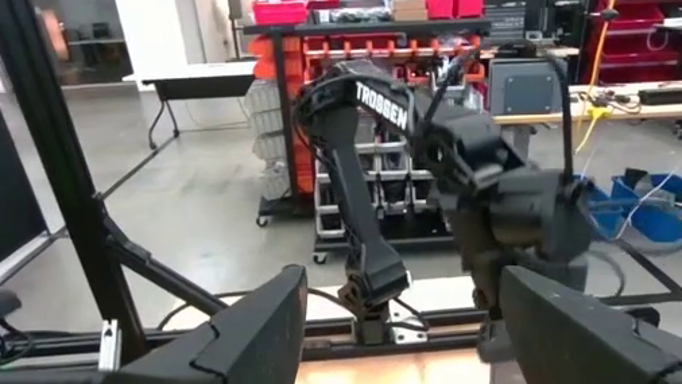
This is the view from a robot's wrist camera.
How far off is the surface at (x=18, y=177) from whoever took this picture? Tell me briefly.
That's 276 centimetres.
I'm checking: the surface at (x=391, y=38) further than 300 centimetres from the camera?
No
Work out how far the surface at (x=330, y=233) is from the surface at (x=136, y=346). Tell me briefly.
Approximately 160 centimetres.
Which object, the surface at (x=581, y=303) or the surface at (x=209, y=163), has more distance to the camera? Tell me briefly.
The surface at (x=209, y=163).
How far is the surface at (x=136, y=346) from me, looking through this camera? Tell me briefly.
Approximately 65 centimetres.
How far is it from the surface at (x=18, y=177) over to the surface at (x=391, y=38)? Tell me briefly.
Roughly 241 centimetres in a straight line.
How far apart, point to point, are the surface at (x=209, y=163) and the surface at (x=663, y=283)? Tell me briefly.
Around 340 centimetres, point to point.
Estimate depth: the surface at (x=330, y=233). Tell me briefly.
It's roughly 223 centimetres from the lens.
